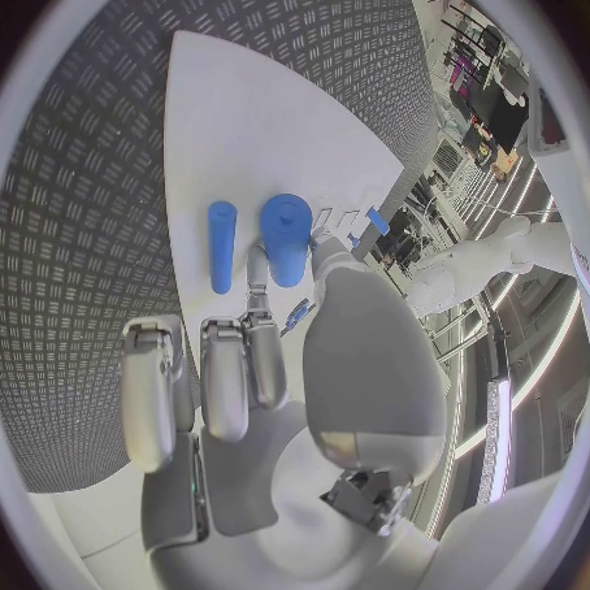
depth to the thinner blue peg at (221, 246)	0.082 meters
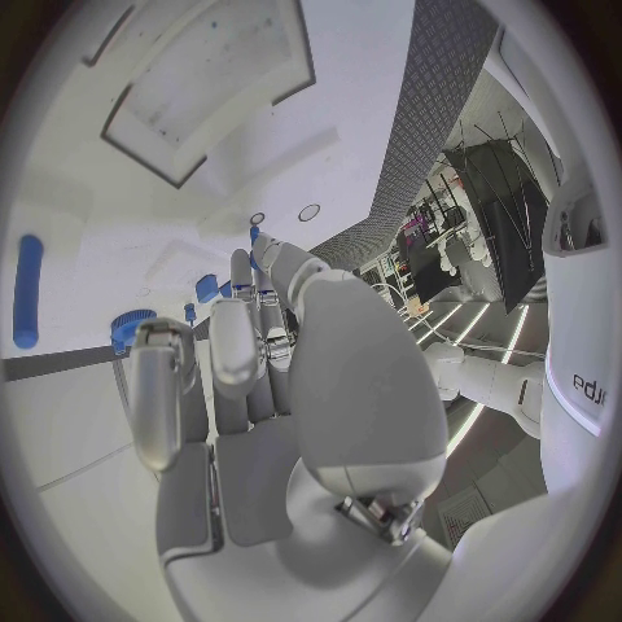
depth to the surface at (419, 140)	0.116 meters
